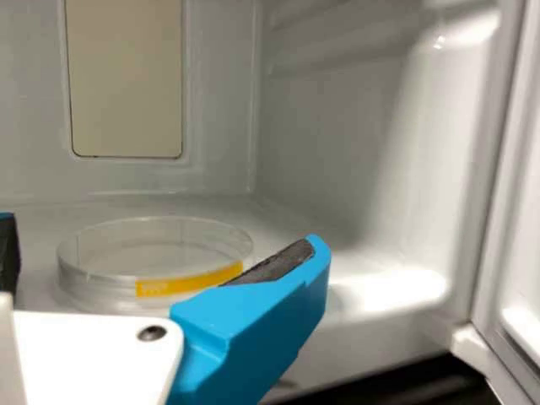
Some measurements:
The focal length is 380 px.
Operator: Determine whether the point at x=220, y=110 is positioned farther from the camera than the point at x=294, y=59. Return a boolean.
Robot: true
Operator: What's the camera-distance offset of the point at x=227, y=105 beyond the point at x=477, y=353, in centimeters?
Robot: 20.6 centimetres
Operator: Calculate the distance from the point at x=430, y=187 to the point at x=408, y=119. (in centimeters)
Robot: 4.2 centimetres
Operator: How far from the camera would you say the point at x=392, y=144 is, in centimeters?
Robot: 22.9 centimetres
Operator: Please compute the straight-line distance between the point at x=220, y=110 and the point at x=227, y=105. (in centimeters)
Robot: 0.9 centimetres
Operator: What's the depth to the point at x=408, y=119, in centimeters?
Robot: 21.5 centimetres
